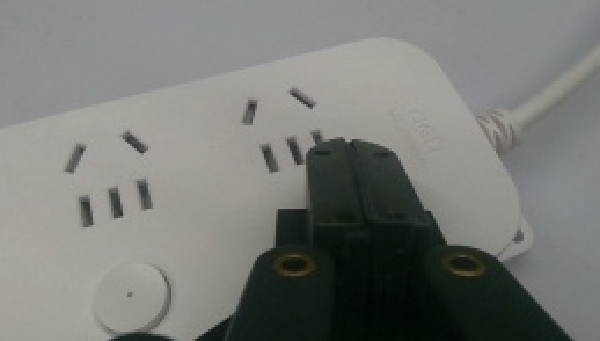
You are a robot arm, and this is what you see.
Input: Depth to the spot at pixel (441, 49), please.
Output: Roughly 19 cm from the viewpoint.
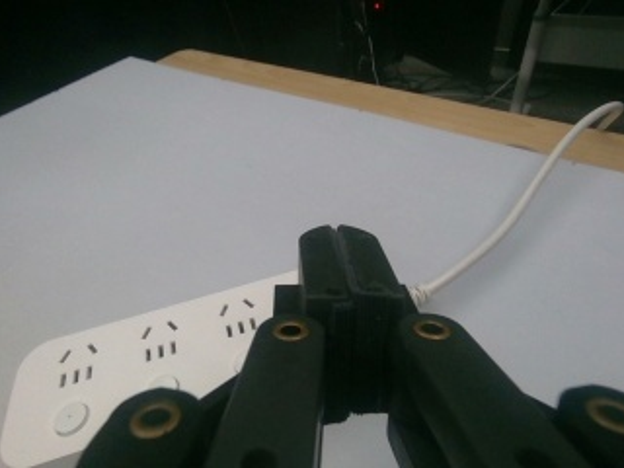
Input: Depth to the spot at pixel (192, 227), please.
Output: Roughly 33 cm from the viewpoint.
